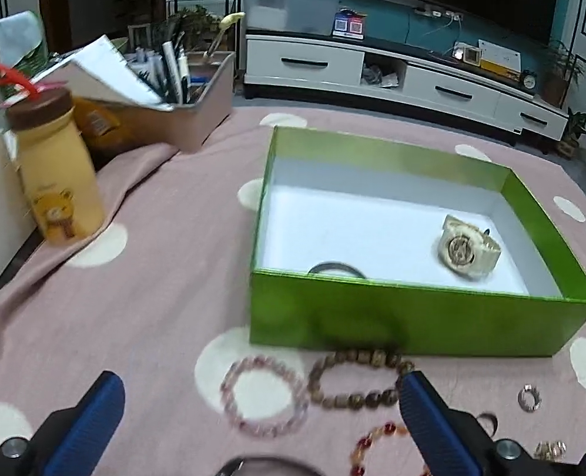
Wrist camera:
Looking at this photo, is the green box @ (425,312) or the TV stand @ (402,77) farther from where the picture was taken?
The TV stand.
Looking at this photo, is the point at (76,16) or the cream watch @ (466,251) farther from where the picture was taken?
The point at (76,16).
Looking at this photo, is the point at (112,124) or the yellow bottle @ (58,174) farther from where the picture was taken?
The point at (112,124).
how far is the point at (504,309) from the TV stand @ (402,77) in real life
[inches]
About 74.2 in.
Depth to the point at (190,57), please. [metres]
About 0.496 m.
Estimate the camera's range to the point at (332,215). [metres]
About 0.365 m.
